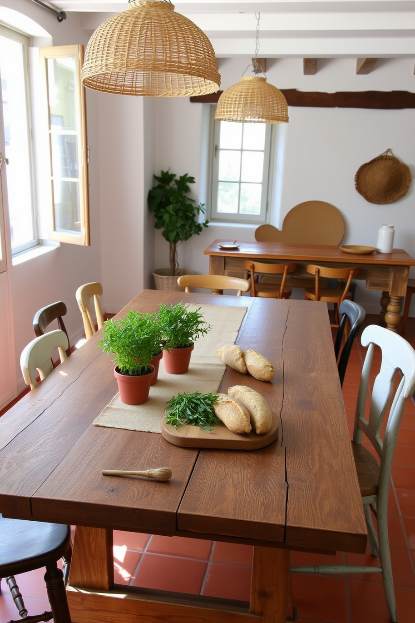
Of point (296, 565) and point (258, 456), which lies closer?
point (258, 456)

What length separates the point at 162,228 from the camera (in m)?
6.20

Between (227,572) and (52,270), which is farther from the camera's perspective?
(52,270)

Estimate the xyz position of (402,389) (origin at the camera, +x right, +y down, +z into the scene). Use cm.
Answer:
(70, 28, 197)

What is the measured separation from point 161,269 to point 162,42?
468cm

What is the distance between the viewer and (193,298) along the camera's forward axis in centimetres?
334

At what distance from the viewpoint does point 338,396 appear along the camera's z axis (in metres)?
1.99

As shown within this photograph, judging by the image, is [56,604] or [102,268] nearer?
[56,604]

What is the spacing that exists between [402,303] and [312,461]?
16.4ft

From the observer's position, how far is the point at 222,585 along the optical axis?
2169 mm

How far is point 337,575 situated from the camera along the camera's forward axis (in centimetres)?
228

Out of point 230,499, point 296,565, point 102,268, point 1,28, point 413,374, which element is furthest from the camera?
point 102,268

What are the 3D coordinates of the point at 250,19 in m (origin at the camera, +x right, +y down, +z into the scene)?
(0.36, -2.39, 4.54)

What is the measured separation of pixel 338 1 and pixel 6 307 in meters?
2.93

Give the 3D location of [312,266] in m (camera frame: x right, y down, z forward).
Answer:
(0.90, -0.39, 4.75)

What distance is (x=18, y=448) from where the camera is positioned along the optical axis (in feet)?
5.17

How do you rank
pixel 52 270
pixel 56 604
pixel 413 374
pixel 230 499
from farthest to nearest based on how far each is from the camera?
pixel 52 270, pixel 413 374, pixel 56 604, pixel 230 499

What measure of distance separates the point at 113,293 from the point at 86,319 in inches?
119

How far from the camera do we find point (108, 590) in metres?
1.89

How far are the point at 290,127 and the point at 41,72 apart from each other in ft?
9.40

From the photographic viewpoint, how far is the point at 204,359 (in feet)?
7.54

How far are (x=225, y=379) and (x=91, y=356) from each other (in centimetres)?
60

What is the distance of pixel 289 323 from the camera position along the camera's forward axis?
9.52 ft
